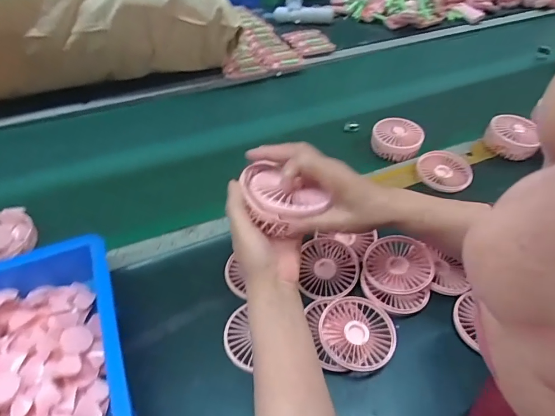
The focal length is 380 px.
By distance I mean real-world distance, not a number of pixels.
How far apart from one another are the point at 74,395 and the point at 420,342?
395mm

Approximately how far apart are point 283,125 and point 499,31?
74.7 centimetres

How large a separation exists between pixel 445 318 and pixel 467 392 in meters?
0.085

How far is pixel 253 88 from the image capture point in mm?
880

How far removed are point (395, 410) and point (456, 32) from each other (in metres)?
1.014

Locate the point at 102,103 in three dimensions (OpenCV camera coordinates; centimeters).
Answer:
(-38.3, -23.0, 83.7)

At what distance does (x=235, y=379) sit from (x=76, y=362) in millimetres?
174

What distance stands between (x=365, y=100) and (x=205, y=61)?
0.372 meters

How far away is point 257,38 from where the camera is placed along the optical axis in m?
1.027

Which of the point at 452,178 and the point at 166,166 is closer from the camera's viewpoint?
the point at 452,178

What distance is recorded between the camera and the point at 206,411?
42.9 centimetres

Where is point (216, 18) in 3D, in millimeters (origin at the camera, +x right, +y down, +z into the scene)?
(-129, -399, 804)

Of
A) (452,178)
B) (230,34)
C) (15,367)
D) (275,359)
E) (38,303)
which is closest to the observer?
(275,359)

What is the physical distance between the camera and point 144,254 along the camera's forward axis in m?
0.546

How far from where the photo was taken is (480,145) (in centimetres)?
70.4

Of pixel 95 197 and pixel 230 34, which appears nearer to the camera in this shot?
pixel 95 197

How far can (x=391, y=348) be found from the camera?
448 mm

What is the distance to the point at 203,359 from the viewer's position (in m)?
0.455

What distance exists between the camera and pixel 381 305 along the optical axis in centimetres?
47.8

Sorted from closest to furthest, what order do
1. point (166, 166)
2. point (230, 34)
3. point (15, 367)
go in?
1. point (15, 367)
2. point (166, 166)
3. point (230, 34)

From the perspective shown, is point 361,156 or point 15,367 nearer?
point 15,367

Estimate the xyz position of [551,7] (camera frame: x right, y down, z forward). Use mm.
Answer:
(830, -607, 1156)

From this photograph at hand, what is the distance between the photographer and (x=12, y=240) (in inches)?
22.22
